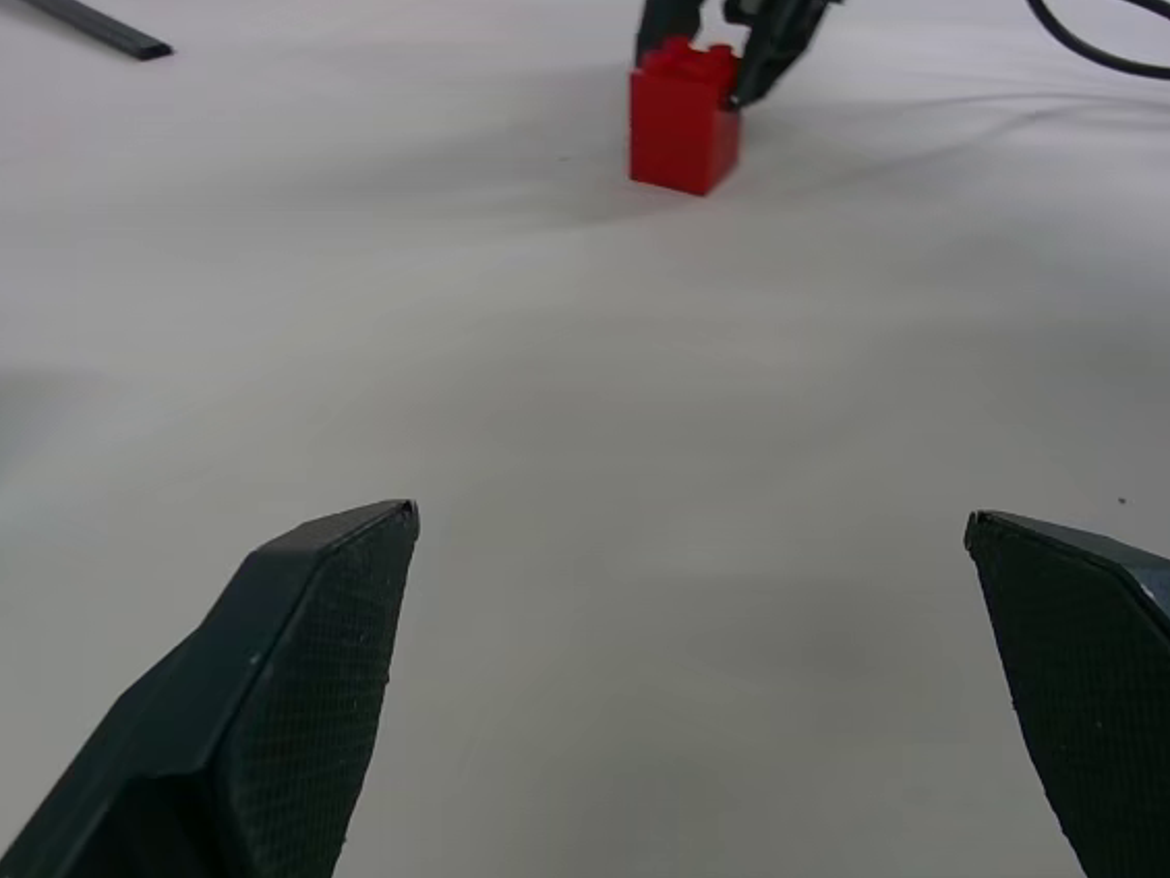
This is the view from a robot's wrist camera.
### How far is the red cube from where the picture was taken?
Roughly 0.276m from the viewpoint.

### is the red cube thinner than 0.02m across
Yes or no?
No.

